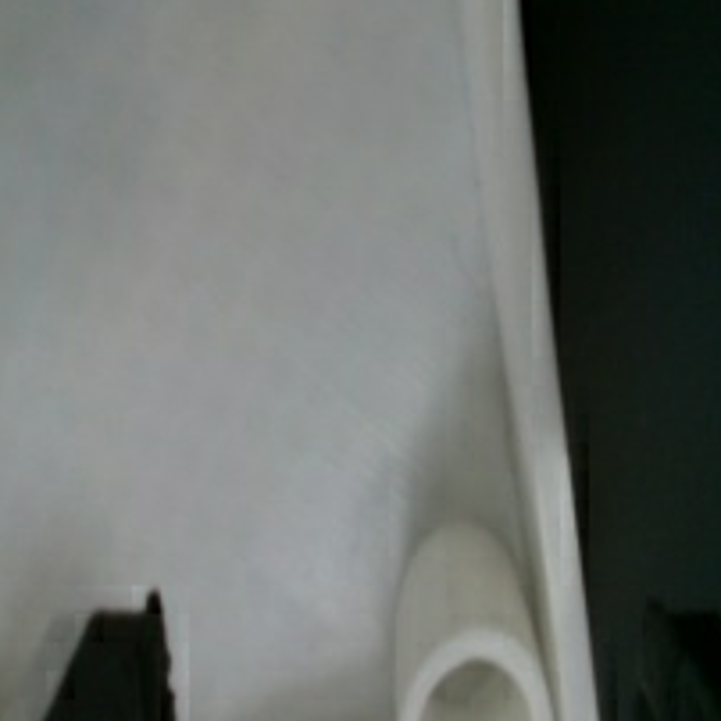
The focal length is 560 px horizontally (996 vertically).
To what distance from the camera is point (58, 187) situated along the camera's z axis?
0.127 m

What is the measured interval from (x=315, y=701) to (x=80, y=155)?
0.093m

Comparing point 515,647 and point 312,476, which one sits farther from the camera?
point 312,476

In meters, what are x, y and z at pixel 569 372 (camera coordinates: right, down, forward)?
(0.051, 0.002, 0.137)

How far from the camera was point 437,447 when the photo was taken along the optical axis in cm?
13.4

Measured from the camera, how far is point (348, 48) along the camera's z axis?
120 millimetres

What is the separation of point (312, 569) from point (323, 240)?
4.7 centimetres

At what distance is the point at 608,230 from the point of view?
13.0 centimetres

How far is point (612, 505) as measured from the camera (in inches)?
5.64

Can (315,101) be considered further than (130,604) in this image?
No

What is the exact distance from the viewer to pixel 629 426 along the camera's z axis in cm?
13.9

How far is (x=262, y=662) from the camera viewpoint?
146 mm

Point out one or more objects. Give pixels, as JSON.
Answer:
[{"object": "round post", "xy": [462, 658]}]

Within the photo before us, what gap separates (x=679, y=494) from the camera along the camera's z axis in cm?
14.2

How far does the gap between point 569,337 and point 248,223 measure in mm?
77

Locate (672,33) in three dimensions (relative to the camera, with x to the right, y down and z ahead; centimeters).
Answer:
(6.8, -4.0, 12.2)

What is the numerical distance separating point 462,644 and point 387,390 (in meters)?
0.036
